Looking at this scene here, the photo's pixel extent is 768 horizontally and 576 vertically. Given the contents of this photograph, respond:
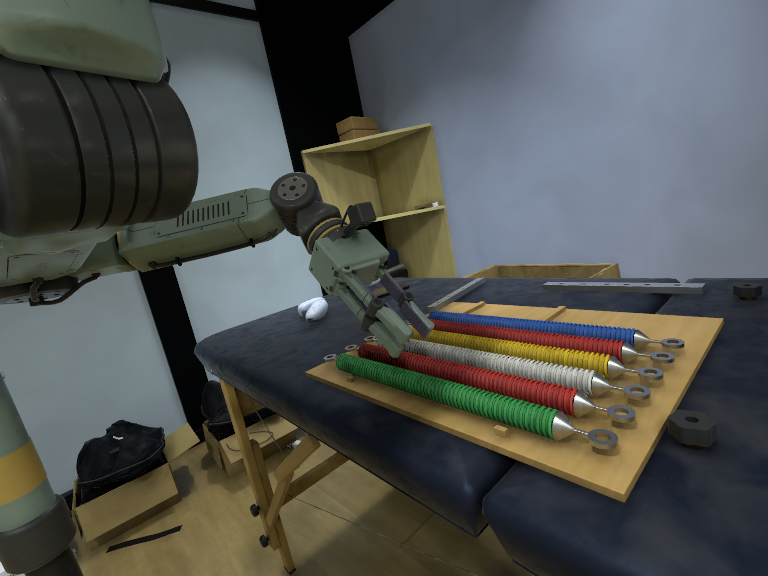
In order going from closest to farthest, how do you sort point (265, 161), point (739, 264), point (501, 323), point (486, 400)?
point (486, 400)
point (501, 323)
point (739, 264)
point (265, 161)

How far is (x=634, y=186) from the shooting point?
62.53 inches

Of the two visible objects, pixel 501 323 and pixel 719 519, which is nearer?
pixel 719 519

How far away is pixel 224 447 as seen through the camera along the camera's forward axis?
1536mm

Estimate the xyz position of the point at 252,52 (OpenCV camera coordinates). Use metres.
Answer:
(-0.725, -1.299, 2.102)

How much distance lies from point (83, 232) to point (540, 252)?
6.445 ft

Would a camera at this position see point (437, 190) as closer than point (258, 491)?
No

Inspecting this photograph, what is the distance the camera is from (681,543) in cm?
23.1

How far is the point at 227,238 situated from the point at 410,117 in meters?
2.074

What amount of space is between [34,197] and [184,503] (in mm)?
1675

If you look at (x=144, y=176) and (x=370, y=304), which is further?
(x=370, y=304)

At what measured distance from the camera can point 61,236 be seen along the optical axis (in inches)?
11.46

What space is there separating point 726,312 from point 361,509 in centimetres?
117.2

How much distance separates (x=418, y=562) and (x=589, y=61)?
1.934m

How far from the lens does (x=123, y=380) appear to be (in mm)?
1727

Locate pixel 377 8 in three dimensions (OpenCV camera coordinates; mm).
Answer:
(-39, -1660, 2263)

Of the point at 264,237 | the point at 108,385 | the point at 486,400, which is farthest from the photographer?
the point at 108,385

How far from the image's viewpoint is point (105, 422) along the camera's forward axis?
168.5cm

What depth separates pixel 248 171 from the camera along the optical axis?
2.097 m

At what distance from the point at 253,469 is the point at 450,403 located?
81.7 cm

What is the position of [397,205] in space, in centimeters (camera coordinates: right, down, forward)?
(9.1, -55.7, 257.3)

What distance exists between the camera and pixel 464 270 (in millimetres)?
2341

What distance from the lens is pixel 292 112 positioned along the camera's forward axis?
7.357 feet
